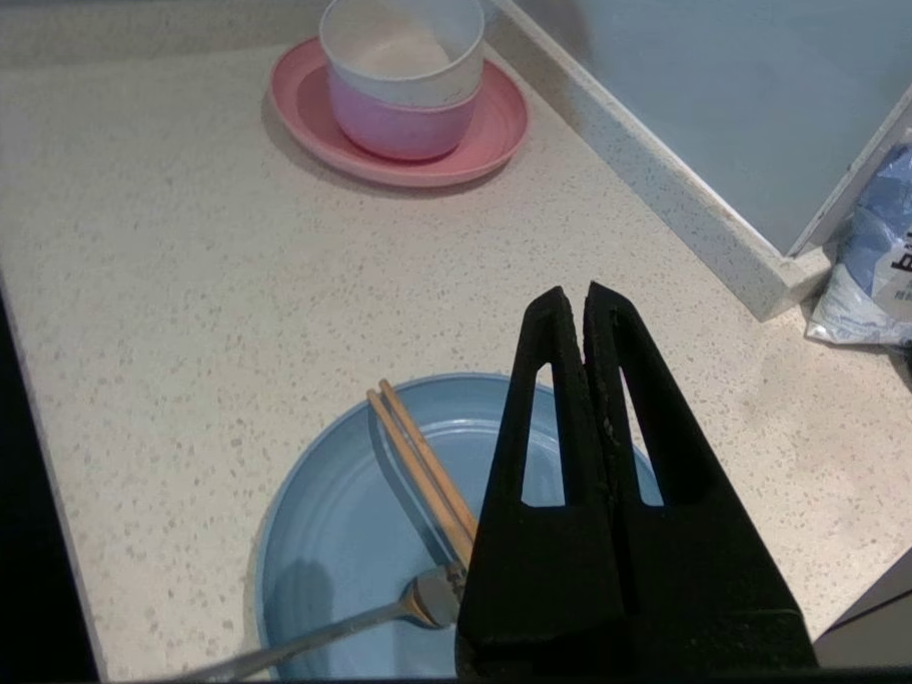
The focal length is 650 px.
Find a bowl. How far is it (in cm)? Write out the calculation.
Location: (409, 134)
Opposite edges: (332, 108), (467, 128)
Size in pixels = √((467 - 332)² + (128 - 108)²) = 136 px
Physical size ≈ 9.6 cm
Depth = focal length × physical size / size in pixels = 650 × 9.6 / 136 = 45.9 cm
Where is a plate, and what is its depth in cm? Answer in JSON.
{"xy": [352, 542], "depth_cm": 29.7}
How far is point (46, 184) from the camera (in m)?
0.409
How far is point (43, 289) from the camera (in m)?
0.360
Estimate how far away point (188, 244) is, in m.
0.404
